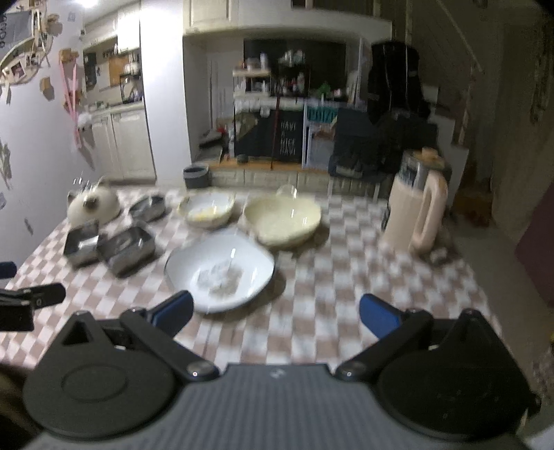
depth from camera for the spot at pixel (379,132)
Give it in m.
I'd estimate 1.718 metres.
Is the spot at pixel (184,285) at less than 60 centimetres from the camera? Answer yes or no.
yes
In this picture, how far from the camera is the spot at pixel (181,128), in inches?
About 79.5 inches.
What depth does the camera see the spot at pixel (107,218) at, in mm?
582 millimetres from the camera.
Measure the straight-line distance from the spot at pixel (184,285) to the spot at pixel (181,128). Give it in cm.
I get 203.5 centimetres.
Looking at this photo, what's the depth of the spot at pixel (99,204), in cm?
57.7 centimetres.
